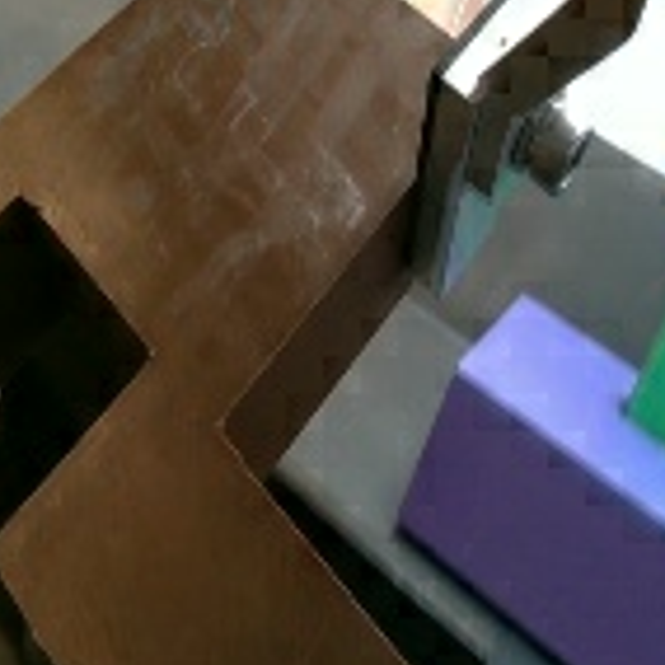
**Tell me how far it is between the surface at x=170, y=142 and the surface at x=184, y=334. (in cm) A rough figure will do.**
3 centimetres

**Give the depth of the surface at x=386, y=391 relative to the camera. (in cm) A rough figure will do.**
40 centimetres

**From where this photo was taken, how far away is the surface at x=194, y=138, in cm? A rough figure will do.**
11 centimetres

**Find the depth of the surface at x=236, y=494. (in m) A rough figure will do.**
0.09 metres

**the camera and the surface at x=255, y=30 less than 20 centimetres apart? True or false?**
true

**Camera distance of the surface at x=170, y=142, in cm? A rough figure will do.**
11 centimetres

